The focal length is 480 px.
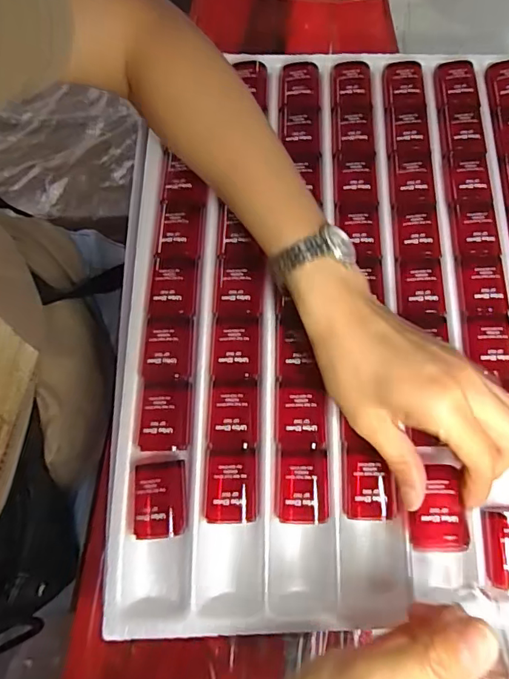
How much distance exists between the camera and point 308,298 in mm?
252

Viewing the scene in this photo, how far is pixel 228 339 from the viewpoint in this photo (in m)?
0.31

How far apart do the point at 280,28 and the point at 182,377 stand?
0.43 meters

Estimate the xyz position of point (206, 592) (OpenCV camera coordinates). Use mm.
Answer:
(-23, 140, 300)

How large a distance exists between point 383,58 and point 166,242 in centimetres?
22.5

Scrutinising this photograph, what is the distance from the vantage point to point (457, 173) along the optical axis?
0.32 meters

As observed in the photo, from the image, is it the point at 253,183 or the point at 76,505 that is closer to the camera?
the point at 253,183

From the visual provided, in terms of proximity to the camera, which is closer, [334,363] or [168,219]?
[334,363]

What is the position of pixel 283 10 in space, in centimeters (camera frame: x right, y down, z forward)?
(3.3, -36.6, 49.1)

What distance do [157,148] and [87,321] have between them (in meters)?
0.17

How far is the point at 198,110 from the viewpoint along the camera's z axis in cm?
25.8

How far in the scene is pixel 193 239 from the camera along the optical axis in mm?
329

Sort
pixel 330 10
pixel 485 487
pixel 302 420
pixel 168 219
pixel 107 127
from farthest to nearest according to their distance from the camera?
pixel 107 127
pixel 330 10
pixel 168 219
pixel 302 420
pixel 485 487

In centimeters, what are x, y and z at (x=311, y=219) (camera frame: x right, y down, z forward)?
(3.4, -6.9, 26.3)

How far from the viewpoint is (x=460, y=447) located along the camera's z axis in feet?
0.75

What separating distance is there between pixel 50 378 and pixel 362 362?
0.838 feet

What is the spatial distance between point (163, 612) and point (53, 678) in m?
0.43

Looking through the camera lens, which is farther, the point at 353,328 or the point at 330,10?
the point at 330,10

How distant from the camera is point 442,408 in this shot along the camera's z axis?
0.22m

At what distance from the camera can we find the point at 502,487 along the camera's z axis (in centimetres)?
29.6

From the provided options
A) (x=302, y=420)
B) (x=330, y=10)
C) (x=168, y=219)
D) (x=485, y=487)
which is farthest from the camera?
(x=330, y=10)

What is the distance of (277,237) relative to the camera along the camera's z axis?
10.18 inches

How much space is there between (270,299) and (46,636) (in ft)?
1.79
